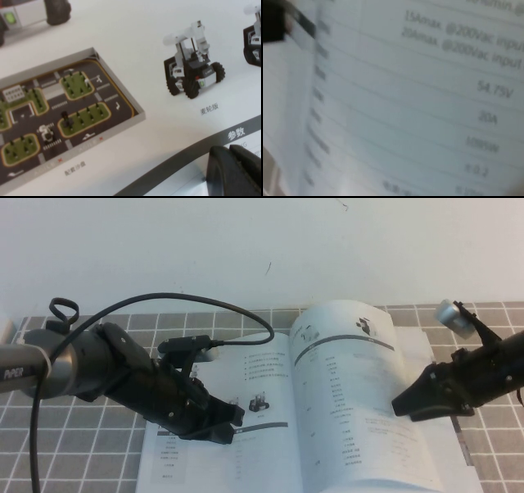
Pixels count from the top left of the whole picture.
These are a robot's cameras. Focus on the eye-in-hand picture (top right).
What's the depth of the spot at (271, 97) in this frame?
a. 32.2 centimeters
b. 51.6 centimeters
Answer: a
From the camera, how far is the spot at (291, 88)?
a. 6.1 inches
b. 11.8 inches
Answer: b
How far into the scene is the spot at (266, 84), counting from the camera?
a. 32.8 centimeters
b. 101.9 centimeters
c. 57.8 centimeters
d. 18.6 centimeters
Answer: a
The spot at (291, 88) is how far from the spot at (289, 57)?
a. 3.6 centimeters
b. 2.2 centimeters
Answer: b
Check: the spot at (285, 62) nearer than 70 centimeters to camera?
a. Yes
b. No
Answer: a
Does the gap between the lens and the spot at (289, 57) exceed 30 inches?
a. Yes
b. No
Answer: b
